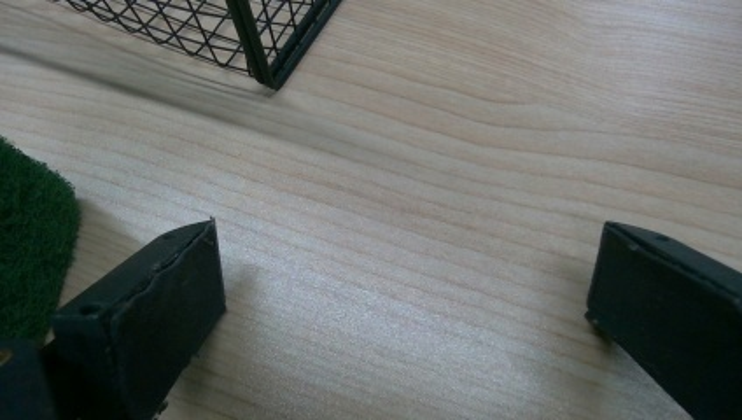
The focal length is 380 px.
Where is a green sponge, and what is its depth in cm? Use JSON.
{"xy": [39, 210], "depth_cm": 9.2}
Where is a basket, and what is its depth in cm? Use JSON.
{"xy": [251, 35], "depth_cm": 10.7}
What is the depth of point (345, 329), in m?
0.094
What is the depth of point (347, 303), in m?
0.097
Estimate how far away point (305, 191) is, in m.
0.112
